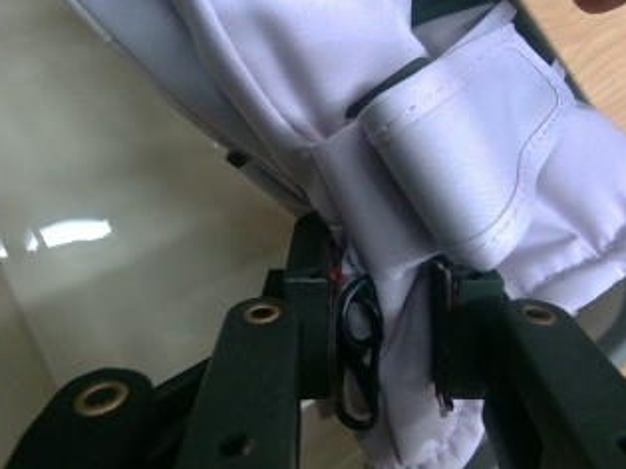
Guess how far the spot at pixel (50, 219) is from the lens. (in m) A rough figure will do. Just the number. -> 0.17
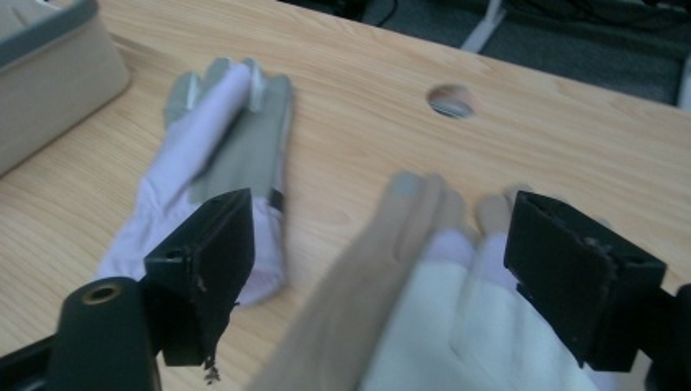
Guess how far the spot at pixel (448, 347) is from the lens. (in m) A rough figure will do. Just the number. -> 0.17
